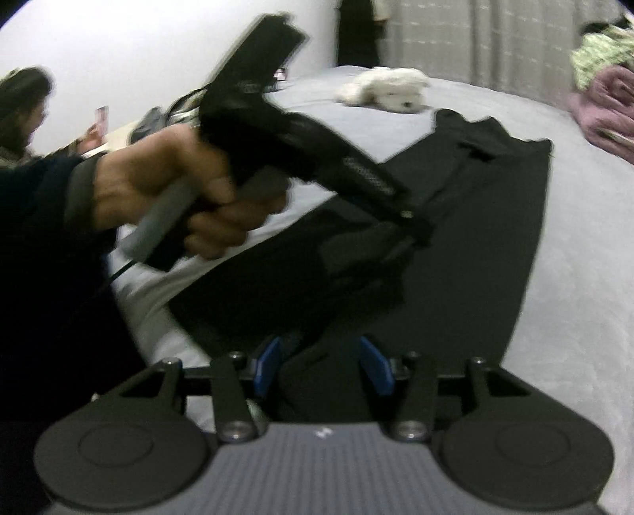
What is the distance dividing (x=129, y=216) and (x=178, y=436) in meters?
0.194

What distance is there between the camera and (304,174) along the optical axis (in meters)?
0.168

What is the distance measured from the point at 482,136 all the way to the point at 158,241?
517 mm

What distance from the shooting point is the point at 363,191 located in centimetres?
16.4

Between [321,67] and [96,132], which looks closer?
[96,132]

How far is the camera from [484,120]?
46.7cm

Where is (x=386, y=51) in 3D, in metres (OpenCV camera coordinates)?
(0.595, -2.067, 2.144)

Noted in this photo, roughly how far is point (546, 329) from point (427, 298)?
10.0 cm

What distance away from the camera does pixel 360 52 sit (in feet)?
7.008

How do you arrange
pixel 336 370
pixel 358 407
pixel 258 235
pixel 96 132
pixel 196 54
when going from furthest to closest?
pixel 196 54
pixel 96 132
pixel 258 235
pixel 336 370
pixel 358 407

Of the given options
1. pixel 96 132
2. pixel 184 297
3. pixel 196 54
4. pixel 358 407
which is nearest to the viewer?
pixel 358 407

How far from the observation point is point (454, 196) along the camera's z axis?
30.2 cm

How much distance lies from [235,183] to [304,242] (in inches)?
3.92

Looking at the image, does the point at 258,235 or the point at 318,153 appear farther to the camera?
the point at 258,235

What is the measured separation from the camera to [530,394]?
0.061 m

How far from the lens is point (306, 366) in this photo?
0.174m

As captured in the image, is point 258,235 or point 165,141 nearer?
point 165,141

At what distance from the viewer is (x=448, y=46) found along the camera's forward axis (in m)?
1.762

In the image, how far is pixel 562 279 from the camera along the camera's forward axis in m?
0.202

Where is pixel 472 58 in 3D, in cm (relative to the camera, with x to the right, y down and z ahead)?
(121.7, -175.5, 170.7)

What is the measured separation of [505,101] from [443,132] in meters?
0.779

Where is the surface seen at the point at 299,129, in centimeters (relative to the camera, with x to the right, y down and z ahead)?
(-1.3, -7.8, 14.8)

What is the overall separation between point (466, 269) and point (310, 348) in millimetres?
140
